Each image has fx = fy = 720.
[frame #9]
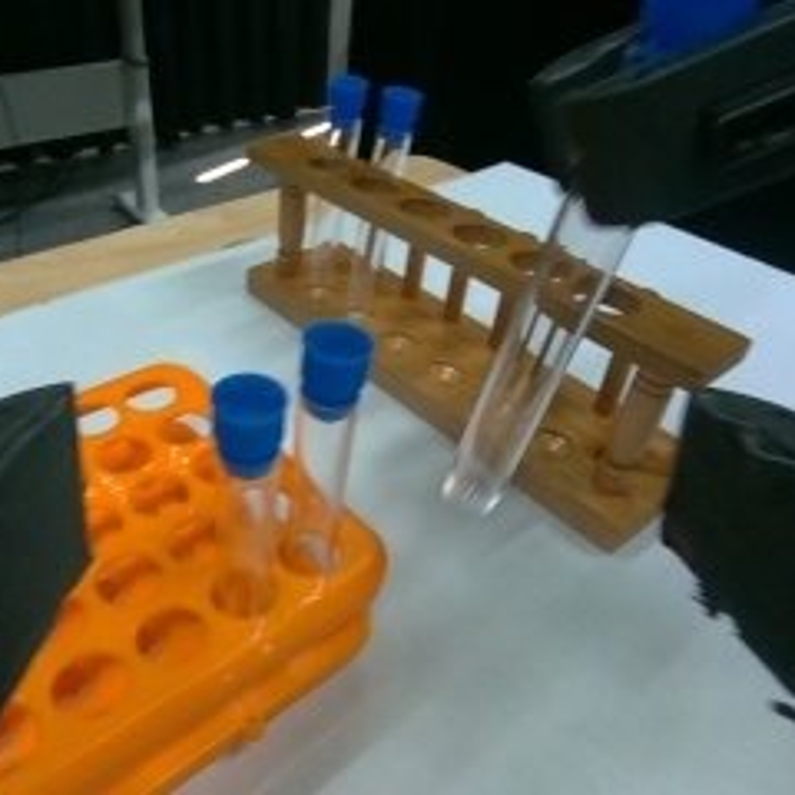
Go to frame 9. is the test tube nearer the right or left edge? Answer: left
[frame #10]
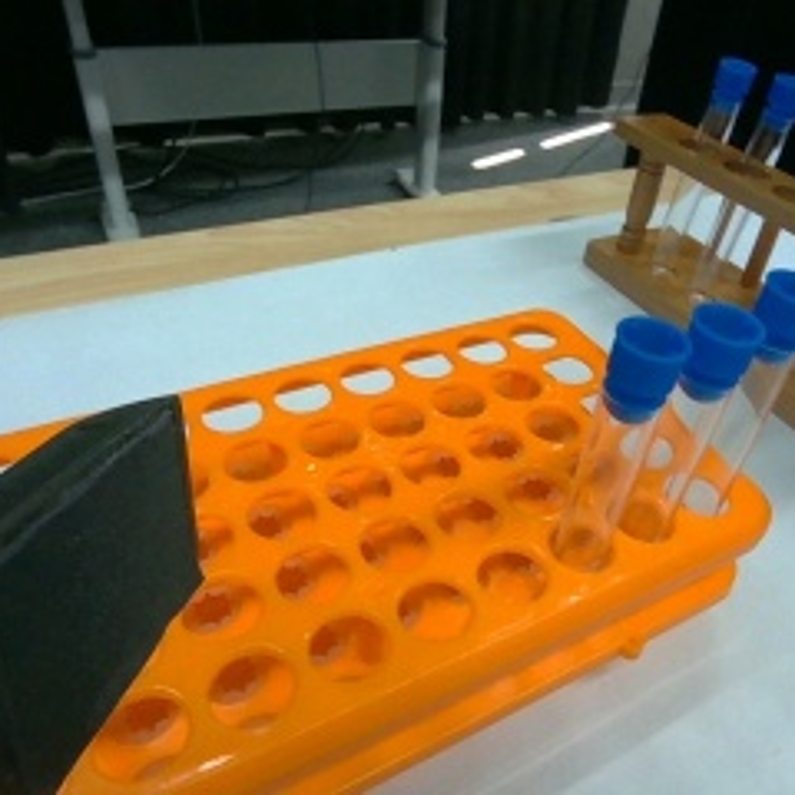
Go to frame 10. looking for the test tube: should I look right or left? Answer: right
